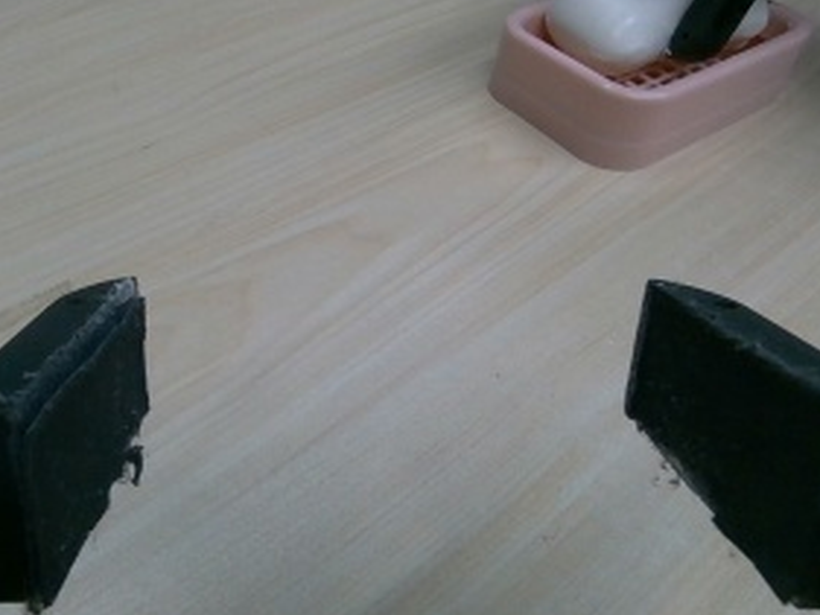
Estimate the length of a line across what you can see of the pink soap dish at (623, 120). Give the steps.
True size ≈ 12.9 cm
Opposite edges: (491, 87), (780, 87)
Size in pixels = 780 − 491 = 289 px
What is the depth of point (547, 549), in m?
0.165
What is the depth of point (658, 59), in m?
0.263
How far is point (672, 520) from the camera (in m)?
0.169
